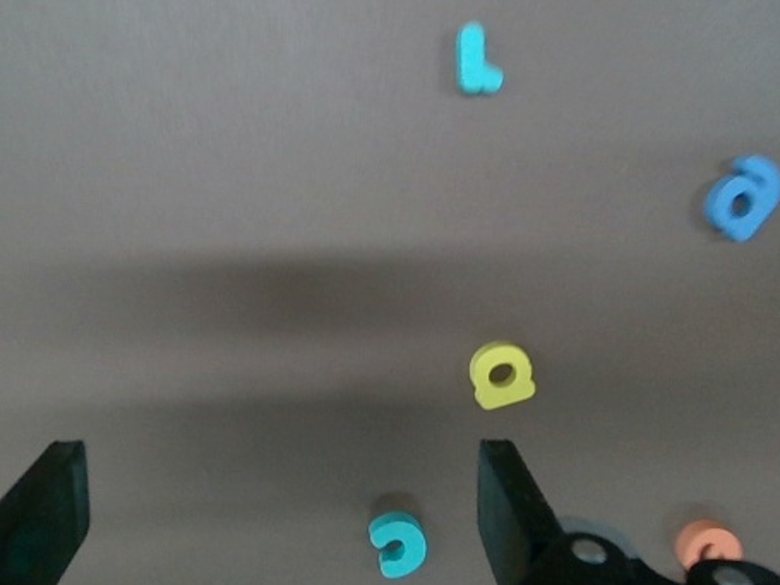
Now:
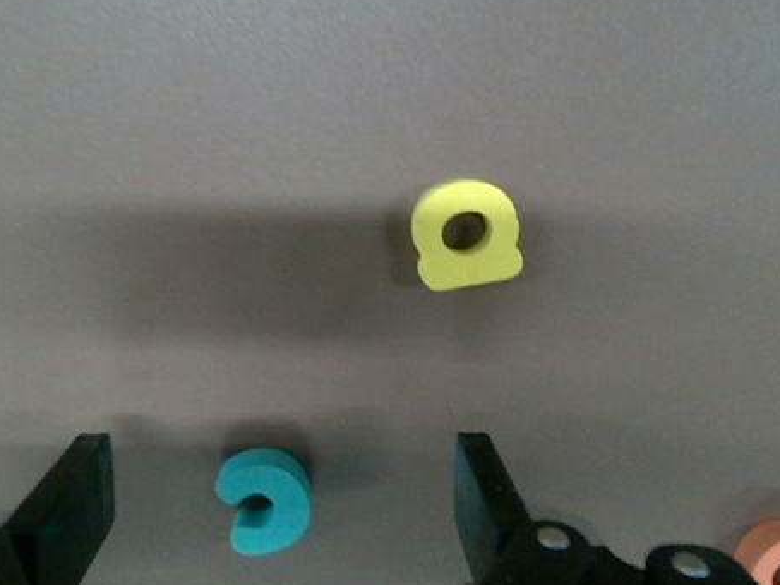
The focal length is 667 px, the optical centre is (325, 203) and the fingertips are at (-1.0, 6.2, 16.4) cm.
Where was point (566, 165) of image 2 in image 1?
[554, 328]
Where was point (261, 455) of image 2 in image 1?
[394, 515]
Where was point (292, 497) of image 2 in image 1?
[416, 538]
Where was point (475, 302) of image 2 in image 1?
[509, 413]
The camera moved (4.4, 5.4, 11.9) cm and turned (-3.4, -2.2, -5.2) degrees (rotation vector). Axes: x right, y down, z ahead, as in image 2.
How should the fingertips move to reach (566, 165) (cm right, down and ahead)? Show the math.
In image 1: (554, 328)
Lens distortion: small
Corrected for the turn = (554, 328) rotated by (3.4, 2.2, 5.2) degrees = (570, 310)
Parallax in y = 310 - 165 = 145 px
Pixels from centre = 310 - 203 = 107 px
Depth = (focal length · move down - pixels from centre · move ahead) / parallax = (667 · 5.4 - 107 · 11.9) / 145 = (3601.8 - 1273.3) / 145 = 2328.5 / 145 = 16.1 cm
Right of the camera = (x - centre x) · depth / focal length = (566 - 325) · 16.1 / 667 = 5.8 cm
Down from the camera = (y - centre y) · depth / focal length = (165 - 203) · 16.1 / 667 = -0.9 cm
From the fingertips = (right, down, depth) - fingertips = (5.8, -0.9, 16.1) - (-1.0, 6.2, 16.4) = (6.8, -7.1, -0.3) cm
Between the fingers? no
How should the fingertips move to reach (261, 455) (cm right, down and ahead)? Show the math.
In image 1: (394, 515)
Lens distortion: small
Corrected for the turn = (394, 515) rotated by (3.4, 2.2, 5.2) degrees = (392, 475)
Parallax in x = 392 - 261 = 131 px
Pixels from centre = 392 - 325 = 67 px
Depth = (focal length · move right - pixels from centre · move ahead) / parallax = (667 · 4.4 - 67 · 11.9) / 131 = (2934.8 - 797.3) / 131 = 2137.5 / 131 = 16.3 cm
Right of the camera = (x - centre x) · depth / focal length = (261 - 325) · 16.3 / 667 = -1.6 cm
Down from the camera = (y - centre y) · depth / focal length = (455 - 203) · 16.3 / 667 = 6.2 cm
From the fingertips = (right, down, depth) - fingertips = (-1.6, 6.2, 16.3) - (-1.0, 6.2, 16.4) = (-0.6, 0.0, -0.1) cm
Between the fingers? yes
